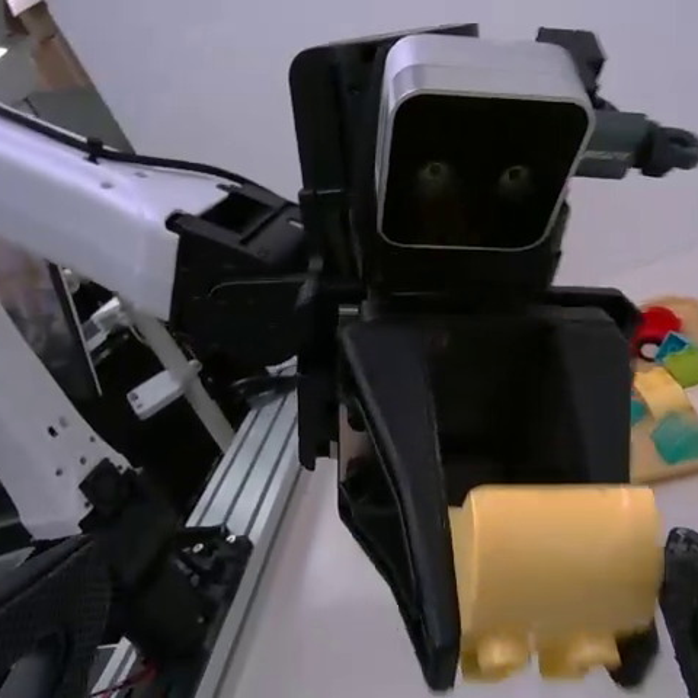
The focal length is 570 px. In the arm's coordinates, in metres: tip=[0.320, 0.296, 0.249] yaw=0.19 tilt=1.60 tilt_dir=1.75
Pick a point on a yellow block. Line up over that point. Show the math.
Yellow block: at (557, 575)
Spot straight below the gripper: (415, 622)
Offset right in the image ≈ 0.027 m
Offset up in the image ≈ -0.004 m
Image right, in the arm's axes = (cos(yaw), sin(yaw)) = (cos(0.19), sin(0.19)) = (0.982, 0.189)
Image up, in the arm's axes = (-sin(yaw), cos(yaw)) = (-0.189, 0.982)
Move = offset right × image right + offset up × image up = 0.027 × (0.982, 0.189) + (-0.004) × (-0.189, 0.982) = (0.027, 0.001) m
Goal = tip + move = (0.320, 0.296) + (0.027, 0.001) = (0.347, 0.297) m
Distance to move = √(0.027² + 0.001²) = 0.027 m
Already lined up (within 0.02 m)? 0.027 ≥ 0.02, so no
